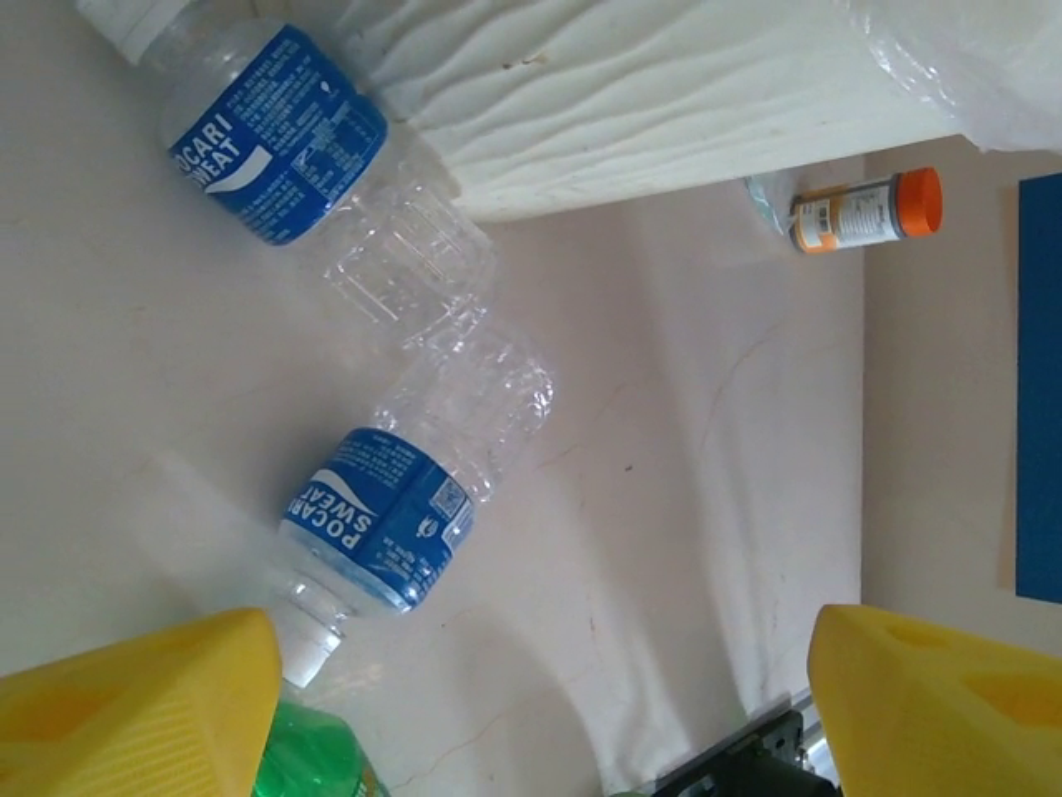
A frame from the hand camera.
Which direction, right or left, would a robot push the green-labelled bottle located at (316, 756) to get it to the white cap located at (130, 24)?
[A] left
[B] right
[A] left
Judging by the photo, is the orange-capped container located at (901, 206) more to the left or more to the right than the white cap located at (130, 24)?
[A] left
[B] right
[B] right
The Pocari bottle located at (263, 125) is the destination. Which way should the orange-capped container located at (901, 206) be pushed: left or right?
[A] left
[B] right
[A] left
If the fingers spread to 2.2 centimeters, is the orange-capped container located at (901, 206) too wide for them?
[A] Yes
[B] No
[A] Yes
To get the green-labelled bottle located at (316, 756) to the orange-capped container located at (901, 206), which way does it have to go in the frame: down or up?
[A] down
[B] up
[B] up
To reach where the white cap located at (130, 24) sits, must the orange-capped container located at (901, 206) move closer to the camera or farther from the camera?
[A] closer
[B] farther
[A] closer
